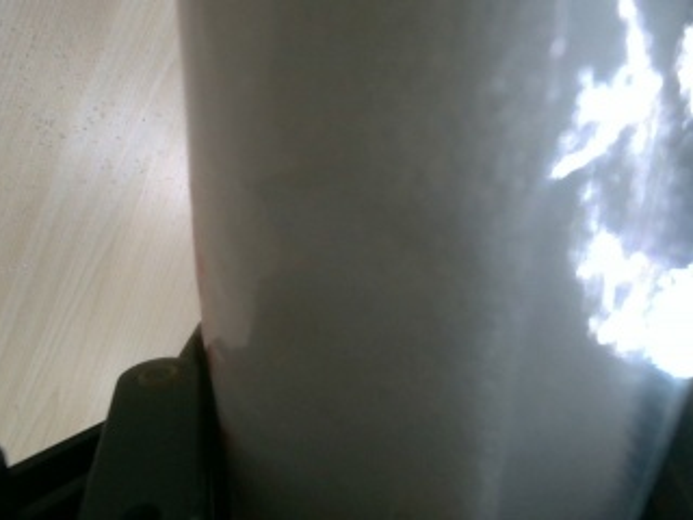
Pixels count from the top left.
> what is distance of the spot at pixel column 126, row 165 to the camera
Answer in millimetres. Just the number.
265
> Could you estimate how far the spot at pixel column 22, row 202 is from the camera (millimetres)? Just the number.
201
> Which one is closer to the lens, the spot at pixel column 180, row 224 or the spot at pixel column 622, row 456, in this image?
spot at pixel column 622, row 456
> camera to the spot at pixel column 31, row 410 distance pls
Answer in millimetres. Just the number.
259
